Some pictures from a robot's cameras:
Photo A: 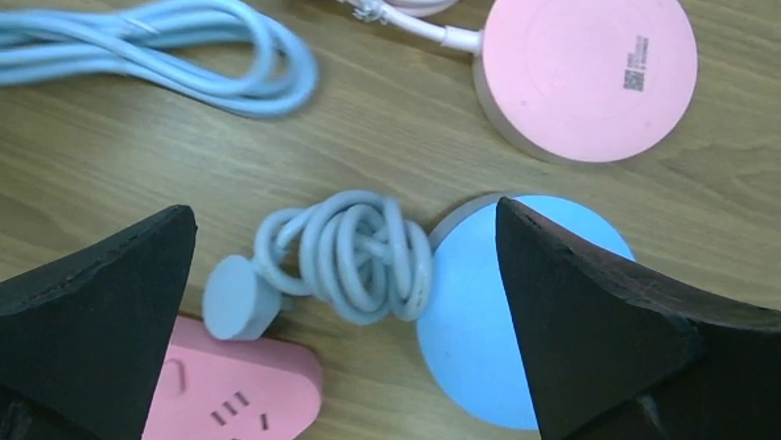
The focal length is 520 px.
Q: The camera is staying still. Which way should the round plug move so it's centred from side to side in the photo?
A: Right
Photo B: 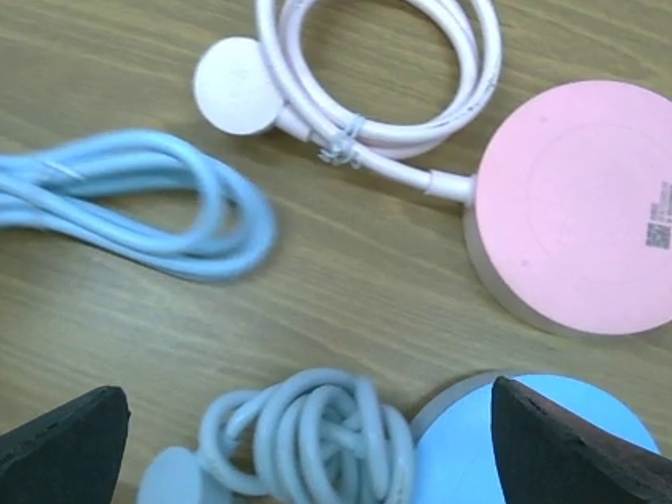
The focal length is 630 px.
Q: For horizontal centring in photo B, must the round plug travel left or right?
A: Right
